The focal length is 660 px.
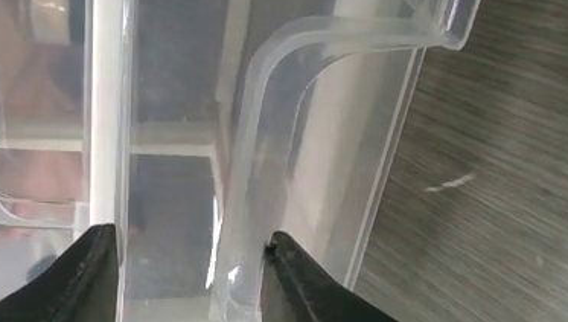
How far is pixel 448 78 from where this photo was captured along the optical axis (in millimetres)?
244

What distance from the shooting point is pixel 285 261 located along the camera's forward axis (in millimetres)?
119

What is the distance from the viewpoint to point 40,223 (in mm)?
207

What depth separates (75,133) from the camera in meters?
0.20

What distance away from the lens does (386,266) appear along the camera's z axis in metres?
0.29

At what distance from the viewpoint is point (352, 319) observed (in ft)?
0.30

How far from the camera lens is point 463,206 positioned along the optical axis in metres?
0.25
